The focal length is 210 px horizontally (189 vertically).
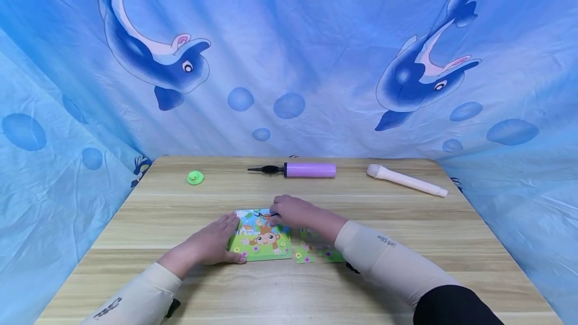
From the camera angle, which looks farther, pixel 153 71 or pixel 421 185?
pixel 421 185

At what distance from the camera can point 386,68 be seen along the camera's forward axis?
18.46 inches

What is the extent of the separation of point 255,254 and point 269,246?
38 mm

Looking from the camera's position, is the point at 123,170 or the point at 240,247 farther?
the point at 123,170

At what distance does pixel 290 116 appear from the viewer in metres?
0.618

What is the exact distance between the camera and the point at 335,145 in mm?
715

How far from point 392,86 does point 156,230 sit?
70.6 cm

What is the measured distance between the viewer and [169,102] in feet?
1.865

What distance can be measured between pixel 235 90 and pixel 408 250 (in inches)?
21.20

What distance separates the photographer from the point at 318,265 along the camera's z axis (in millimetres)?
478

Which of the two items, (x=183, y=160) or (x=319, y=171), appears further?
(x=183, y=160)

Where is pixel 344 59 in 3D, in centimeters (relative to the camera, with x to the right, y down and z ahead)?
(10.8, -24.4, 44.7)

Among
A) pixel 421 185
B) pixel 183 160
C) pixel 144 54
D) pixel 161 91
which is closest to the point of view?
pixel 144 54

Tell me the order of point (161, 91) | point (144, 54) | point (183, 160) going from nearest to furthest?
point (144, 54) < point (161, 91) < point (183, 160)

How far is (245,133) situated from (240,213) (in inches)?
10.64

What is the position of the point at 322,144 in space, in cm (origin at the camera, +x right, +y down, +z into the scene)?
(9.8, -6.6, 71.4)

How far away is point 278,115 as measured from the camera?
0.610 m

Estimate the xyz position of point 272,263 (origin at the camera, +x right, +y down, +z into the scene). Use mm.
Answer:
(-50, 257, 479)

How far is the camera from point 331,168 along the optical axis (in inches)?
26.07

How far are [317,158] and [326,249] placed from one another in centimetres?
36.4

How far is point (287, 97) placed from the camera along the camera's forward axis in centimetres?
57.0

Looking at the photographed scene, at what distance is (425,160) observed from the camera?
0.776m

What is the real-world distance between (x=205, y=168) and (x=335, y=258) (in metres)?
0.511
